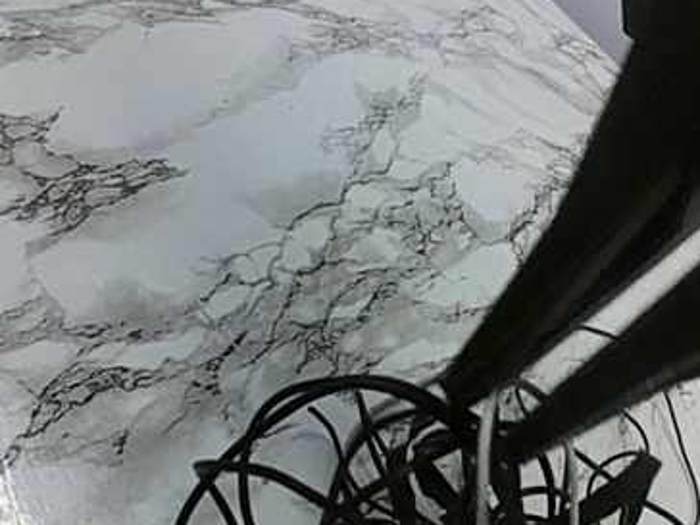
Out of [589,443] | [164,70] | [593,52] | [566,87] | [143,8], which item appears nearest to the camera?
[589,443]

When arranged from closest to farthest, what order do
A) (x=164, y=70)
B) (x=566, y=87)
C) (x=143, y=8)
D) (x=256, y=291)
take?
1. (x=256, y=291)
2. (x=164, y=70)
3. (x=143, y=8)
4. (x=566, y=87)

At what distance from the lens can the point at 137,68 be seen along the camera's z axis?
273mm

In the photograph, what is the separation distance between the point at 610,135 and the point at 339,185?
196 mm

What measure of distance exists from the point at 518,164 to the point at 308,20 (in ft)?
0.499

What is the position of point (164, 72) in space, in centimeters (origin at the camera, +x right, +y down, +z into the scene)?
(-8.5, -8.6, 28.0)

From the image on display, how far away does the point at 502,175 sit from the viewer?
14.05 inches

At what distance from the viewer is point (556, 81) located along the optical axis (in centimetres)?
50.3

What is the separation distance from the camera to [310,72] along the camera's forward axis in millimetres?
333

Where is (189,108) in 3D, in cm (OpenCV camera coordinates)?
(-7.0, -6.6, 27.1)

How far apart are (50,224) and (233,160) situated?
3.31 inches

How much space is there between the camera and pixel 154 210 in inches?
8.97

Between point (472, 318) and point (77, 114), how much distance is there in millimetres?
182

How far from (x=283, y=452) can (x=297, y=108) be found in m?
0.174

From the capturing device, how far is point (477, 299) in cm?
28.0

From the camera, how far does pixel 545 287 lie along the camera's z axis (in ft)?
0.347

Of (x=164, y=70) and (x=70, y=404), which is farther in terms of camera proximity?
(x=164, y=70)

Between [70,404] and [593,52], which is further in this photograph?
[593,52]

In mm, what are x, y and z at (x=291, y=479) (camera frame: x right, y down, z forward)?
(-18, 64, 186)

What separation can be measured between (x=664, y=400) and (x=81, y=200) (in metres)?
0.283

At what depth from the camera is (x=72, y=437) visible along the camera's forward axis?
16.4 cm

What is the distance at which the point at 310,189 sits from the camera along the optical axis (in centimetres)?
27.3

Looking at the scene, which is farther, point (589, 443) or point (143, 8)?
point (143, 8)
